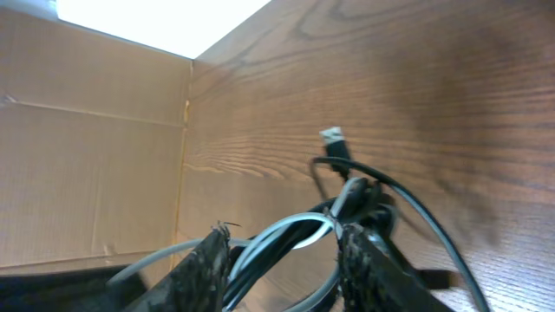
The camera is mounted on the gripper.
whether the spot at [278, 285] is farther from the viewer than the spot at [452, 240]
Yes
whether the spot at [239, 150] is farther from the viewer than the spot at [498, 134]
Yes
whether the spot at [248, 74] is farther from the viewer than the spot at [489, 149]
Yes
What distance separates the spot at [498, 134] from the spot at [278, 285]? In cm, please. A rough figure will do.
Around 36 cm
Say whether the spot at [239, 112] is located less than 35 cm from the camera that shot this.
No
